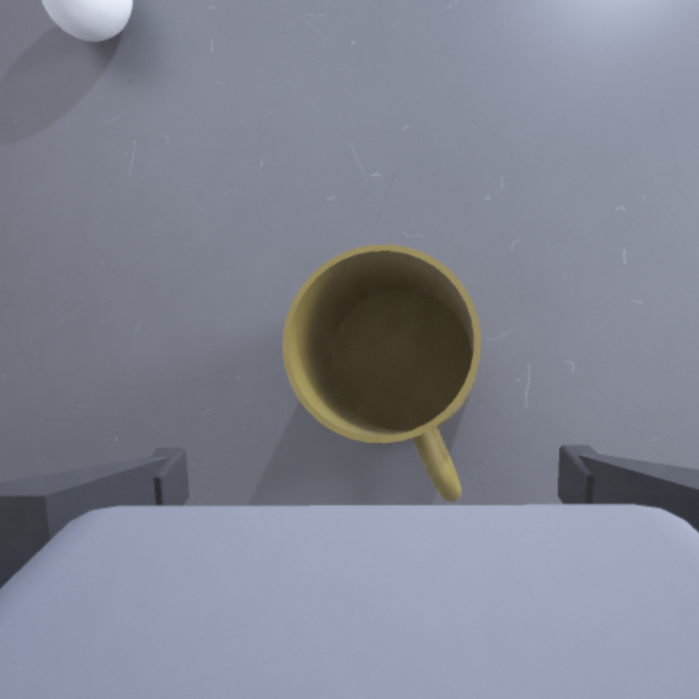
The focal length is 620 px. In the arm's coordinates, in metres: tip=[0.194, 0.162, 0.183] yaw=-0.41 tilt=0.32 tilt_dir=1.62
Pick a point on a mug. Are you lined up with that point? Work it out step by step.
Mug: at (385, 350)
Where the gripper would land: (417, 443)
Offset right in the picture: about -0.024 m
Offset up in the picture: about 0.052 m
Picture right, in the arm's axes = (cos(yaw), sin(yaw)) = (cos(-0.41), sin(-0.41)) = (0.917, -0.399)
Picture up, in the arm's axes = (-sin(yaw), cos(yaw)) = (0.399, 0.917)
Move = offset right * picture right + offset up * picture up = -0.024 * (0.917, -0.399) + 0.052 * (0.399, 0.917) = (-0.001, 0.057) m
Goal = tip + move = (0.194, 0.162) + (-0.001, 0.057) = (0.193, 0.219) m
Distance to move = sqrt((-0.001)^2 + 0.057^2) = 0.057 m
Lined up (within 0.02 m)? 0.057 >= 0.02, so no
